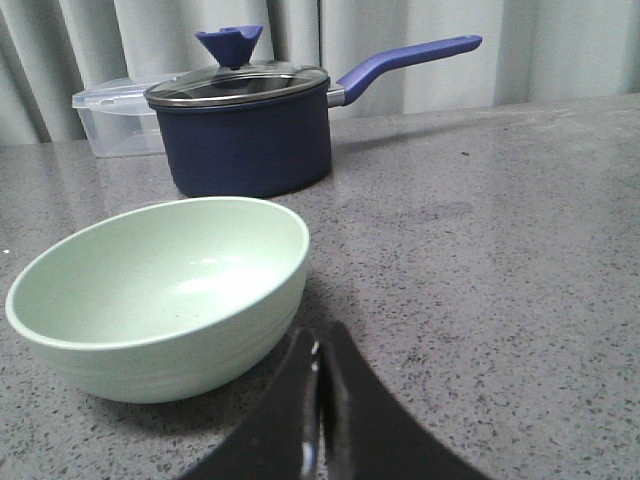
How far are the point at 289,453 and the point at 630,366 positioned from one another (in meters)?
0.21

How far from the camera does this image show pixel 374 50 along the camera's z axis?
649 millimetres

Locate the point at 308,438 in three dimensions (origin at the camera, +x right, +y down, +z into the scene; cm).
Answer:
(-0.1, 3.0, 7.0)

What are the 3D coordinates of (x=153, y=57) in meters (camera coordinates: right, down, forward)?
(-0.225, -0.235, 0.682)

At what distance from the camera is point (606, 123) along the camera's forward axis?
1.781ft

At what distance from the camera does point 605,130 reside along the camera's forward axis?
0.52m

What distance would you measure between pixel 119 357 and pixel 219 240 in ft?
0.41

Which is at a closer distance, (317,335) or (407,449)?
(407,449)

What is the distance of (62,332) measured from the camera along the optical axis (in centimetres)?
23.0

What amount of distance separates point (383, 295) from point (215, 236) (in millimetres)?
105

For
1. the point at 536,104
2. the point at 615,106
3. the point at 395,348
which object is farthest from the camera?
the point at 536,104

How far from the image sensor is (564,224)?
1.115ft

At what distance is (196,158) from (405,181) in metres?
0.18

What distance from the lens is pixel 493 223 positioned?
1.152ft

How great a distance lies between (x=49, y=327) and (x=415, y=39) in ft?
1.84

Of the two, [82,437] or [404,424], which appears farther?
[82,437]

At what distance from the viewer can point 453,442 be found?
189mm

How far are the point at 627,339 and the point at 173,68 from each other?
64.1 cm

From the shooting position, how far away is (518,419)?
0.20 m

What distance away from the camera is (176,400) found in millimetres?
203

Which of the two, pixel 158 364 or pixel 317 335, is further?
pixel 158 364

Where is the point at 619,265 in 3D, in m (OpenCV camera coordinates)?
(0.175, 0.021, 0.287)

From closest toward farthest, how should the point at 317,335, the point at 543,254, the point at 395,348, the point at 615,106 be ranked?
1. the point at 317,335
2. the point at 395,348
3. the point at 543,254
4. the point at 615,106
